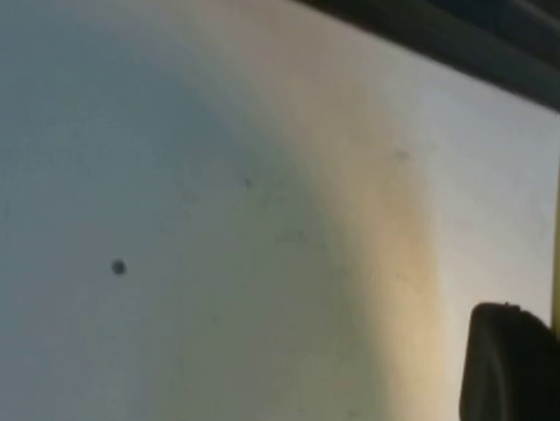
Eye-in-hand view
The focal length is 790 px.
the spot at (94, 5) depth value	17.7 centimeters
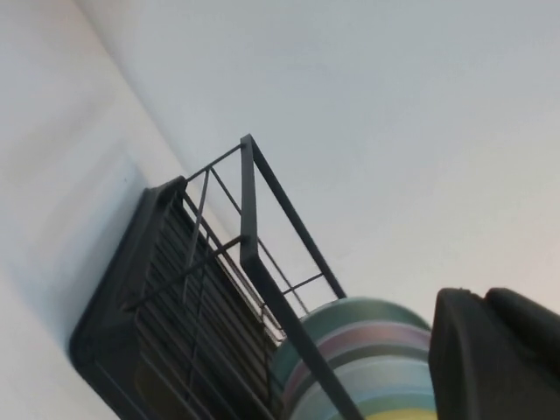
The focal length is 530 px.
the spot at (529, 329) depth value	9.3 centimeters
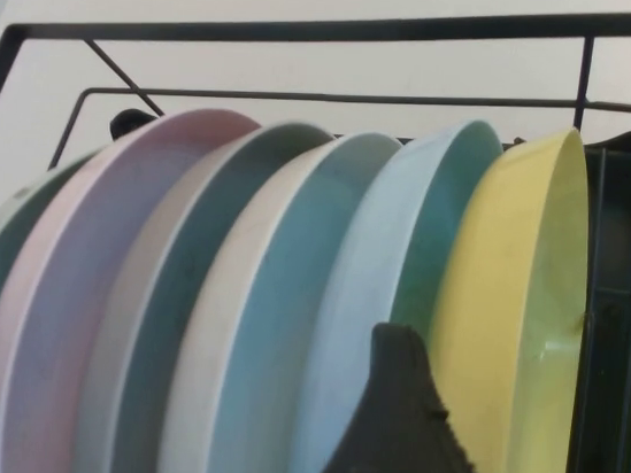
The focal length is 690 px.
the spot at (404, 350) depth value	10.2 centimeters
